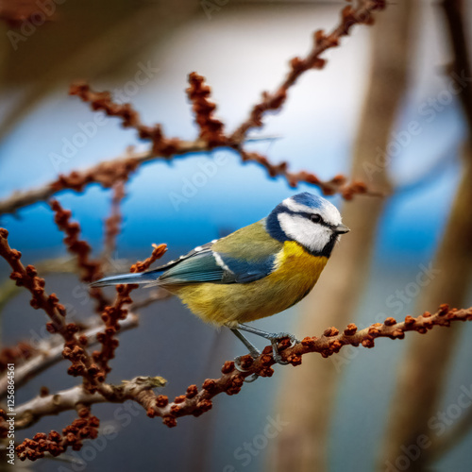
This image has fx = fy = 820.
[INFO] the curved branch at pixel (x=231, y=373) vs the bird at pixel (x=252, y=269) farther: The bird.
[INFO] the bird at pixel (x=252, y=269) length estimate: 12 centimetres.
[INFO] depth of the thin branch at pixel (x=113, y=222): 40 centimetres.
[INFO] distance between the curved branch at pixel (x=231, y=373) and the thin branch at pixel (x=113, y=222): 12 centimetres.
